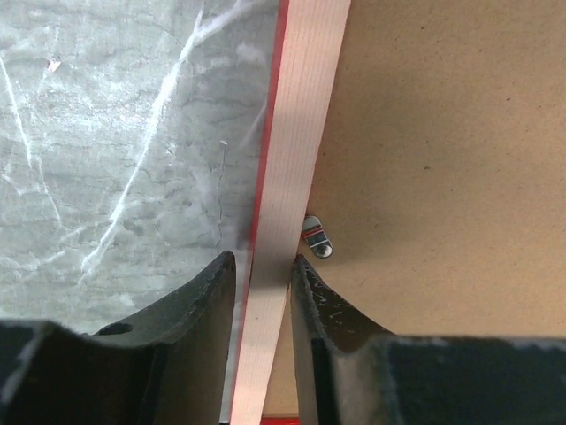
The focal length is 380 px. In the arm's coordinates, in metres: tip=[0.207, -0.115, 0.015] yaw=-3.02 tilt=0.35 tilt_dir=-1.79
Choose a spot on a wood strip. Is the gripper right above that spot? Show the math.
Wood strip: pixel (317, 17)
Spot straight below the gripper: (262, 259)
Offset right in the picture ≈ 0.015 m
Offset up in the picture ≈ 0.085 m
Picture right, in the arm's axes = (cos(yaw), sin(yaw)) = (cos(-3.02), sin(-3.02)) = (-0.993, -0.121)
Picture up, in the arm's axes = (-sin(yaw), cos(yaw)) = (0.121, -0.993)
Move = offset right × picture right + offset up × picture up = 0.015 × (-0.993, -0.121) + 0.085 × (0.121, -0.993) = (-0.005, -0.086) m
Goal = tip + move = (0.207, -0.115) + (-0.005, -0.086) = (0.202, -0.201) m
Distance to move = √((-0.005)² + (-0.086)²) = 0.086 m
Lined up (within 0.02 m)? 0.086 ≥ 0.02, so no
